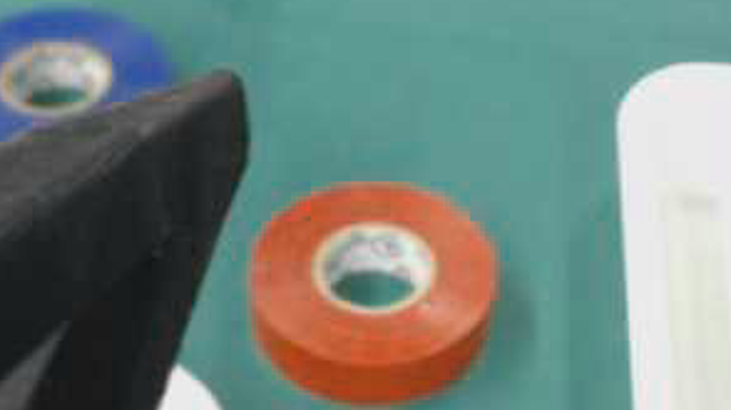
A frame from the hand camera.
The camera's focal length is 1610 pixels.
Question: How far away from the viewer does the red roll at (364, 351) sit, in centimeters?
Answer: 45.0 cm

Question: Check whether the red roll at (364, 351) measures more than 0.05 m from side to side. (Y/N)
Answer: Y

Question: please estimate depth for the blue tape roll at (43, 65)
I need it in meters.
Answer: 0.530 m

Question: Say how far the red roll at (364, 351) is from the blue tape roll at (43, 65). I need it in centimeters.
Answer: 16.0 cm

